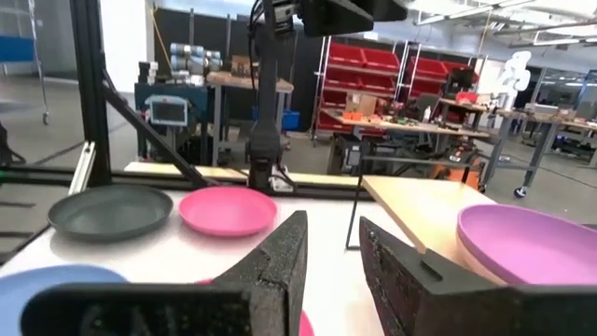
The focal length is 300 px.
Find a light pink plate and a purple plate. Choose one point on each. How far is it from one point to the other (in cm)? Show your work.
Light pink plate: pixel (225, 211), depth ≈ 61.1 cm
Purple plate: pixel (532, 246), depth ≈ 33.6 cm
Difference in the image plane ≈ 41.1 cm
Depth difference = 61.1 - 33.6 = 27.5 cm
Total distance = √(difference in the image plane² + depth difference²) = √(41.1² + 27.5²) = 49.5 cm
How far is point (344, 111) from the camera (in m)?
3.124
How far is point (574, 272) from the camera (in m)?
0.305
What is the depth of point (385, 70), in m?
3.723
